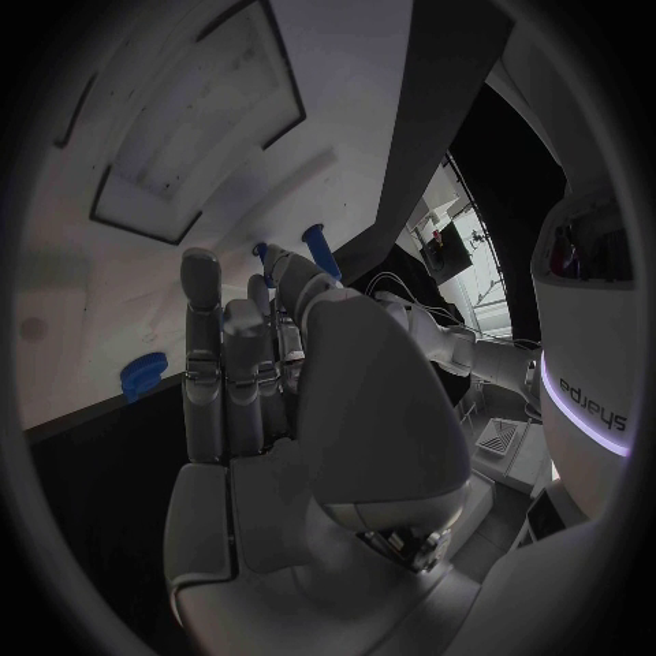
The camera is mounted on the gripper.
How far does the camera sit from pixel (x=457, y=394) (centimetres)? Leave out the unit.

144.7

How far does the camera sit from pixel (x=274, y=211) (centimetres)? Leave out the unit.

10.5

How far does the camera sit from pixel (x=327, y=137) (centimetres)? Leave out the unit.

7.6

How far does the camera sit from pixel (x=429, y=152) (centimetres)? Leave out the unit.

14.3

How far does the camera sit from pixel (x=264, y=231) (centimetres)? Leave out the unit.

11.7

